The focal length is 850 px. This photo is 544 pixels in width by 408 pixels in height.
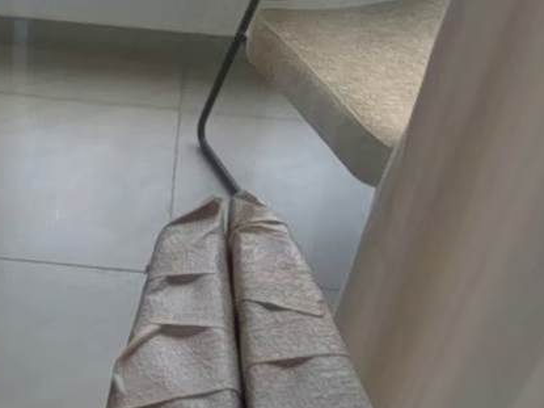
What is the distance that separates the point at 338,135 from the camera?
1446 millimetres

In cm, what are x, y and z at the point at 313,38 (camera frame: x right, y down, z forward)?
(7.1, -30.1, 163.6)

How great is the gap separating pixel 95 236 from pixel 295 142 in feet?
1.815

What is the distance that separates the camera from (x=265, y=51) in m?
1.647

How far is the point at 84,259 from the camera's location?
1622 millimetres

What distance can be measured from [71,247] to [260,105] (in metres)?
0.639

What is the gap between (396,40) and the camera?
1.696m

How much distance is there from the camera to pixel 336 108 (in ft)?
4.783

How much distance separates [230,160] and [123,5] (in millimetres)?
515

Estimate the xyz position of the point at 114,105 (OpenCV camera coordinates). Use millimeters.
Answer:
(-372, -225, 1985)

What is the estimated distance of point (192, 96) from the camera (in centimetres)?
205.1

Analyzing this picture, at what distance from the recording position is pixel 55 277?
157.6cm

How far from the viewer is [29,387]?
1384 millimetres

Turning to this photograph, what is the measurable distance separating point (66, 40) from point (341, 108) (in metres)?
0.968

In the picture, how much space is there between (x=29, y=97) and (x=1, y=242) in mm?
465

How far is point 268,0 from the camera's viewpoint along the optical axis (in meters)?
1.729

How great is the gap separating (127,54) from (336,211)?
27.58 inches

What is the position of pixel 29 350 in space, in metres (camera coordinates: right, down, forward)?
(-0.426, 0.260, 1.440)
